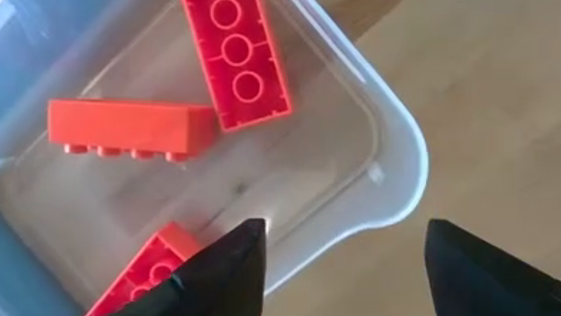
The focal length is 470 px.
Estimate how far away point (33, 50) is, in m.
0.206
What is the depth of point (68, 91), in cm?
23.2
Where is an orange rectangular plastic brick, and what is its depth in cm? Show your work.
Pixel: (141, 128)
Opposite edges: (48, 123), (217, 135)
Span in pixels = √((217 - 48)² + (135 - 123)²) = 169 px
Physical span ≈ 7.3 cm
Distance from the camera = focal length × physical span / span in pixels = 470 × 7.3 / 169 = 20.3 cm
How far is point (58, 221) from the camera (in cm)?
24.6
